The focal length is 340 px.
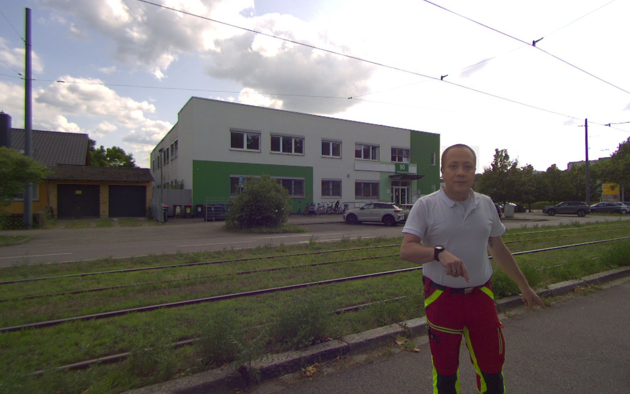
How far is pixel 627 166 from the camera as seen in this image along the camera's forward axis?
151 feet

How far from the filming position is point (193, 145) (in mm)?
27491

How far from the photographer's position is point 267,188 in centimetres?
1978

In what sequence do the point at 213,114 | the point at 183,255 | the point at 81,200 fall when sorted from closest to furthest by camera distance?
1. the point at 183,255
2. the point at 81,200
3. the point at 213,114

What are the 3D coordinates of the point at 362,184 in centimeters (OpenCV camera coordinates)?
(512, -127, 3649)

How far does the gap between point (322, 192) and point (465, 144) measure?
31.9 metres

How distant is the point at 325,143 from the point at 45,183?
2457 cm

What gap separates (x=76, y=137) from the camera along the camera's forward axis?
31333 mm

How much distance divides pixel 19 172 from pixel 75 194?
11.1 meters

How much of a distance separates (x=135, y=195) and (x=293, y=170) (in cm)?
1317

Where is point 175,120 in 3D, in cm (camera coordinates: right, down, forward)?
(-1317, -695, 3295)

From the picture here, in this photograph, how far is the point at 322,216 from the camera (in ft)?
87.6

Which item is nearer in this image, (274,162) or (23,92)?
(23,92)

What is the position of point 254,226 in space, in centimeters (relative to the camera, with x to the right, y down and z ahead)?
(-309, 148, 1773)

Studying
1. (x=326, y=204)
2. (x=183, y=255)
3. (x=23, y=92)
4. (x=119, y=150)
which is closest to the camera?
(x=183, y=255)

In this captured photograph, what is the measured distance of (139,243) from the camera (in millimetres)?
12450

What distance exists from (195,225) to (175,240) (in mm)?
7213

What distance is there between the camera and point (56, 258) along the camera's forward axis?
352 inches

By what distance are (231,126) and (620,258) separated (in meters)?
26.6

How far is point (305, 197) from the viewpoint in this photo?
3276 cm

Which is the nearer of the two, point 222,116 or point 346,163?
point 222,116

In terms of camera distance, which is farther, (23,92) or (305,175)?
(305,175)

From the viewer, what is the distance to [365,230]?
1674 centimetres
